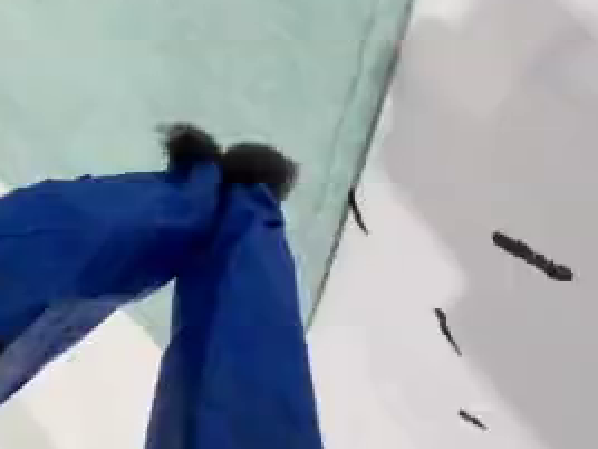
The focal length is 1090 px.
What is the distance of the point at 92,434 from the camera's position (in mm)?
290

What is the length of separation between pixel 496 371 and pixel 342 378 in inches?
1.44

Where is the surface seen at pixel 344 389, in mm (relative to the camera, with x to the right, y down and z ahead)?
(9, 32, 215)

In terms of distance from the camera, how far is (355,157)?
0.665ft

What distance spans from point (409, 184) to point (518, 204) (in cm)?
2.2

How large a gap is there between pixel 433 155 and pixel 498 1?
0.028m

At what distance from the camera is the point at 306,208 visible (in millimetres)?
213

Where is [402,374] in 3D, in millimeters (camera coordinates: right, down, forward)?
(19, 28, 204)

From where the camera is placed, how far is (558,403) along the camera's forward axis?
0.181m

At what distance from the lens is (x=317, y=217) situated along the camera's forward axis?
0.212 m

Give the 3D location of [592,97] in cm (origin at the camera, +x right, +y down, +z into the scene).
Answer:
(4.3, -1.9, 16.7)

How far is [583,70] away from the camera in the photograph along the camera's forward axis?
6.58 inches

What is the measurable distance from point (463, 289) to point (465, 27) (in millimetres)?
44

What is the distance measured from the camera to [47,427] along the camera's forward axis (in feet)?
1.016

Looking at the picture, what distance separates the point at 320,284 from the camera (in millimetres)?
215

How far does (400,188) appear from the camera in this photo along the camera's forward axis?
19.6cm
